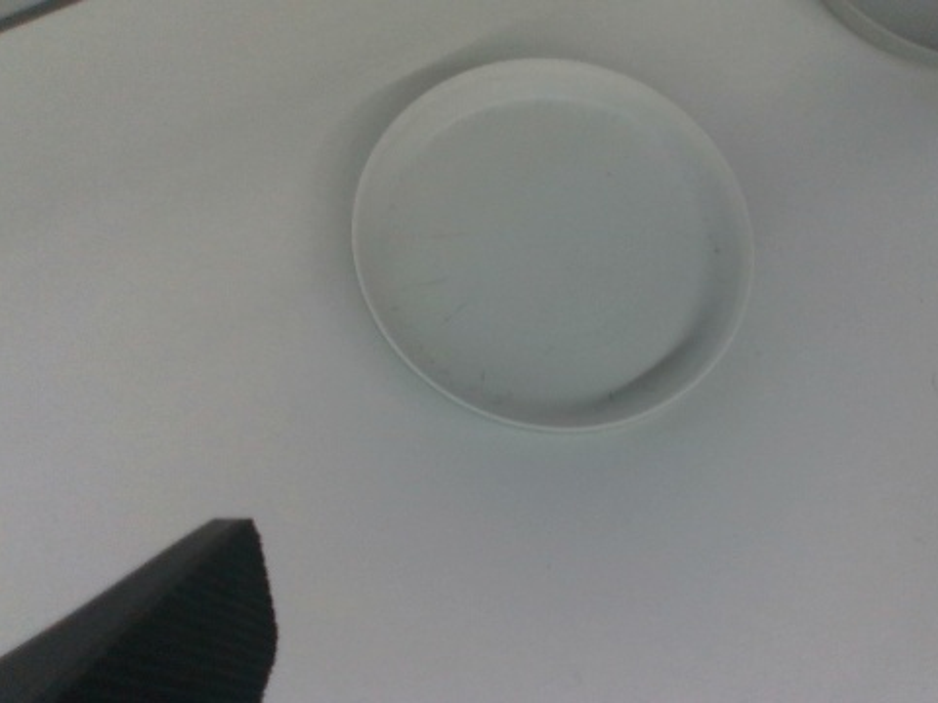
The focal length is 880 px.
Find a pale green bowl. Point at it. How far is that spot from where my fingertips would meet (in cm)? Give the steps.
Where the fingertips would meet: at (613, 568), depth ≈ 11.9 cm
Pale green bowl: at (552, 241), depth ≈ 42.3 cm
Ahead = object depth - fingertip depth = 42.3 - 11.9 = 30.4 cm
Right of the fingertips ≈ -2.0 cm
Down from the fingertips ≈ -8.4 cm
Total distance = √(ahead² + right² + down²) = √(30.4² + (-2.0)² + (-8.4)²) = 31.6 cm
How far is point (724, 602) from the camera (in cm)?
38.9
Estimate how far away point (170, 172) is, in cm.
40.0
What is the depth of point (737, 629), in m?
0.387
